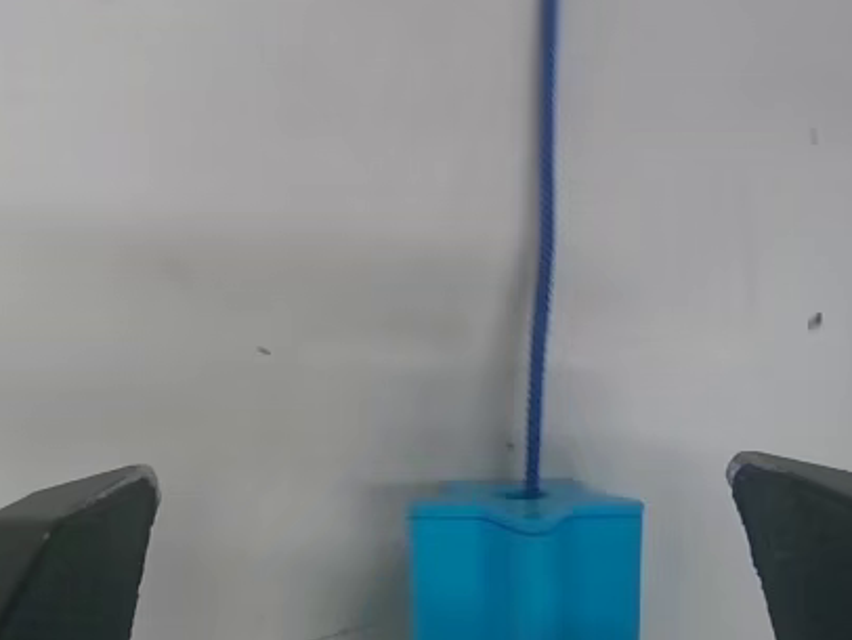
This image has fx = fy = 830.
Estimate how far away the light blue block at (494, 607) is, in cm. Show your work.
Actual size ~ 3.0 cm
Edges: (414, 607), (639, 607)
Size in the image = 639 - 414 = 225 px
Depth = focal length * actual size / size in the image = 830 * 3.0 / 225 = 11.1 cm
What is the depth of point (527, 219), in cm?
13.0
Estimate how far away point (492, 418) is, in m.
0.13
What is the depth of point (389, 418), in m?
0.14
